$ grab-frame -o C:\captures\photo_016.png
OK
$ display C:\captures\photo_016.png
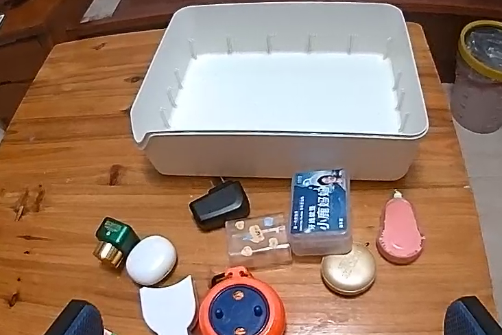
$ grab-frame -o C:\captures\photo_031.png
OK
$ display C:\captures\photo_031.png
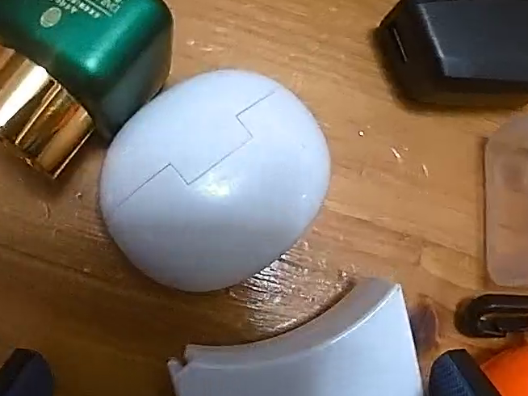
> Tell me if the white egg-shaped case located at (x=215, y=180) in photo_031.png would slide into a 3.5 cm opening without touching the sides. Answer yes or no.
No.
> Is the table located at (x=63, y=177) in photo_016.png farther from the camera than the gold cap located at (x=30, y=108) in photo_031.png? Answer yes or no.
Yes.
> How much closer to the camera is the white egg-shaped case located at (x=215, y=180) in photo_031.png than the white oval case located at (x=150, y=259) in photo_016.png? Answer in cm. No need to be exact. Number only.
30
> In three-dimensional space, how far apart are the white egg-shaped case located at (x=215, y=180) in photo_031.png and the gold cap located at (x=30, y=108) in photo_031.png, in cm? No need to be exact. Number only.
4
